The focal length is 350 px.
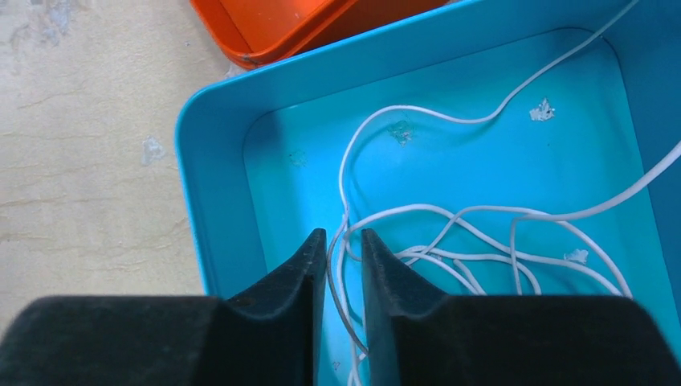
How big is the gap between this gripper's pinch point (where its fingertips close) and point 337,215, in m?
0.032

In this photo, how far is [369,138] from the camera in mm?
176

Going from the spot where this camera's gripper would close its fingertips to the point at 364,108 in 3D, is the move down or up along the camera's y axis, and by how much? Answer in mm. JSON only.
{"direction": "up", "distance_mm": 61}

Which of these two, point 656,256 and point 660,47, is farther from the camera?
point 656,256

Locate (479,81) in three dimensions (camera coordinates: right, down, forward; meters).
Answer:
(0.062, -0.055, 0.163)

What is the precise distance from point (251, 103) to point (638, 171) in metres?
0.173

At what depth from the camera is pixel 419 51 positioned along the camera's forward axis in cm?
14.1

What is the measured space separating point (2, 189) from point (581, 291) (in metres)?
0.354

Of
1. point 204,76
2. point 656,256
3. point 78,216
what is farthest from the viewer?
point 78,216

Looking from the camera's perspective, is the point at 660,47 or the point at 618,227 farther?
the point at 618,227

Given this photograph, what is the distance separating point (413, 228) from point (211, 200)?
95 mm

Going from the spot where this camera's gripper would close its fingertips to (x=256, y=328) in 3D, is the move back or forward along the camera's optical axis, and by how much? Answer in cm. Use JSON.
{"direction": "back", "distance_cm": 10.6}

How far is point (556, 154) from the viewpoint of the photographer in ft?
0.514

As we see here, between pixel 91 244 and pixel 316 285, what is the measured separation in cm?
20.3

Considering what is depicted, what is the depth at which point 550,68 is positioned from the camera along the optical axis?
15.6 centimetres

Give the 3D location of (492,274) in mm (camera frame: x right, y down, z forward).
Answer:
(69, 36, 164)

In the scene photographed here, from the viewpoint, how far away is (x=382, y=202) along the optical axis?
0.575ft

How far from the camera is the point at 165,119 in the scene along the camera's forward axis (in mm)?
205

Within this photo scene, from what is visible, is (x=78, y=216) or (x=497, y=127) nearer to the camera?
(x=497, y=127)

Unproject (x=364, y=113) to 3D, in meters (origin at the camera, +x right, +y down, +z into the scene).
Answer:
(0.009, -0.043, 0.176)

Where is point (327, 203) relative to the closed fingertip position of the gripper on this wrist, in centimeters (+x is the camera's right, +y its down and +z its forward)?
(-0.9, -1.3, 3.2)

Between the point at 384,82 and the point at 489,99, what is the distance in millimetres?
50

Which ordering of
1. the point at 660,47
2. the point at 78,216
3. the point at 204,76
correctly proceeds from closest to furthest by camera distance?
the point at 660,47, the point at 204,76, the point at 78,216

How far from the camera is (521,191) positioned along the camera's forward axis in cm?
16.1

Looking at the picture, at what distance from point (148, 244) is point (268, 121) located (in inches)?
4.25

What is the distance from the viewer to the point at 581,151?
0.154m

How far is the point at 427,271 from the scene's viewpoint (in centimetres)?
17.1
